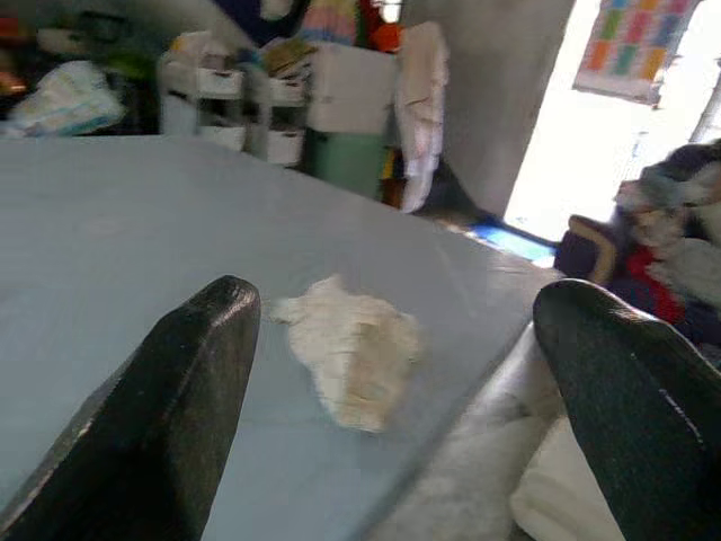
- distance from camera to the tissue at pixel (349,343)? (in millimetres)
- Its depth is about 270 millimetres.
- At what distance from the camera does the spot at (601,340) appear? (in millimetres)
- Roughly 78 millimetres.
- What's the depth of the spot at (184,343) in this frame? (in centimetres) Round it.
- Approximately 7 centimetres.
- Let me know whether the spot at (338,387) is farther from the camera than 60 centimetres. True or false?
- False
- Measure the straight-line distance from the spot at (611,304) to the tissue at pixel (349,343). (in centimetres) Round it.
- Straight line: 20 centimetres.
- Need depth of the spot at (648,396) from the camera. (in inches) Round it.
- It's roughly 3 inches from the lens.
